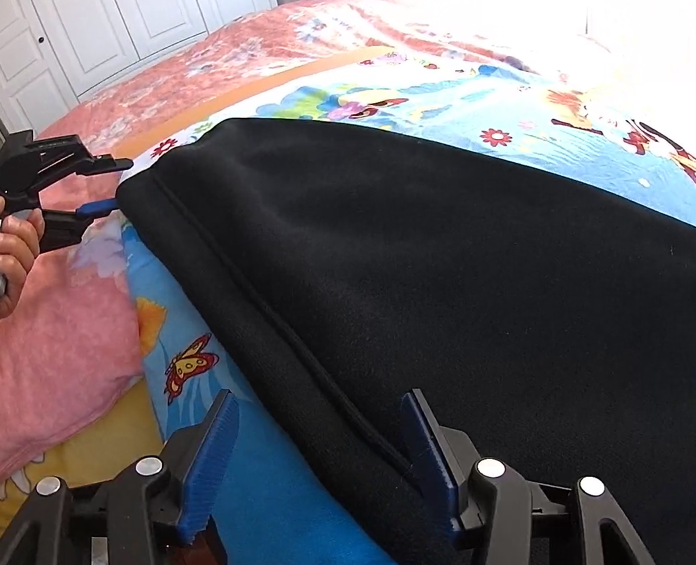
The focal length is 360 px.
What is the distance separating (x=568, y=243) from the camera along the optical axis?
18.2 centimetres

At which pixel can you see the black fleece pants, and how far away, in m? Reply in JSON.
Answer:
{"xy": [462, 273], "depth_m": 0.185}

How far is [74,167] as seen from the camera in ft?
0.82

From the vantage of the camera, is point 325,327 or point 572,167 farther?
point 572,167

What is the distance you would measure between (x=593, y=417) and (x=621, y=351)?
4.0cm

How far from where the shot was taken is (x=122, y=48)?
1323mm

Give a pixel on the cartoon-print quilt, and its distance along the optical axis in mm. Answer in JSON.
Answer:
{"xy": [520, 99], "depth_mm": 380}

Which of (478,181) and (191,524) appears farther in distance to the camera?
(478,181)

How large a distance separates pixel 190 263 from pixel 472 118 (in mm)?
322

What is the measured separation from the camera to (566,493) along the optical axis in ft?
0.22

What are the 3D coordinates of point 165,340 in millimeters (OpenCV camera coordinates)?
(-120, 37, 213)

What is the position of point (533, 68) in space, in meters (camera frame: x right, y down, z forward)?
(0.315, -0.360, 0.459)

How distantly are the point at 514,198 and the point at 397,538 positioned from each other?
7.91 inches

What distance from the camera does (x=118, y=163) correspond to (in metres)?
0.29

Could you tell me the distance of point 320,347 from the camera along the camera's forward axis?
0.17m

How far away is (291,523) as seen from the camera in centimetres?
13.1

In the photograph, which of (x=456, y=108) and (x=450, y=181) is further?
(x=456, y=108)

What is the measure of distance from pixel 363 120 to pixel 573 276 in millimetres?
311

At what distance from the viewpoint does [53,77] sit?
116.8 cm
